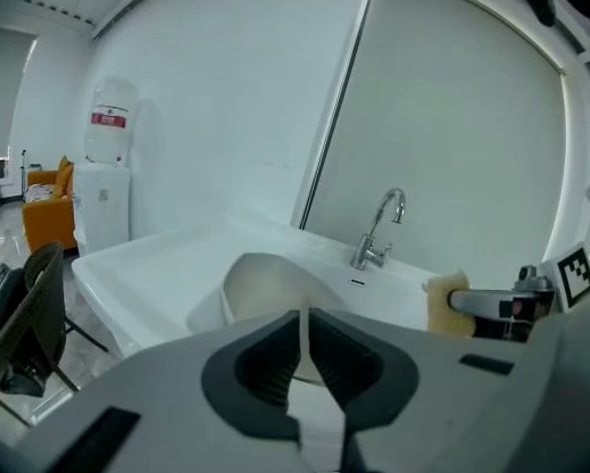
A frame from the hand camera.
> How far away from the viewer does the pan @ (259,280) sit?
0.400 metres from the camera.
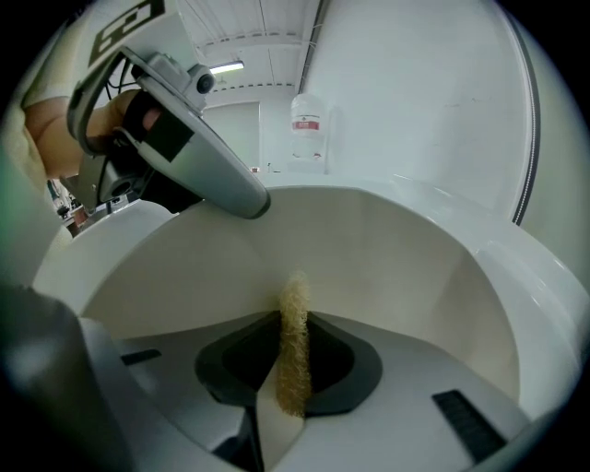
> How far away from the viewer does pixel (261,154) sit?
3.166 metres from the camera.
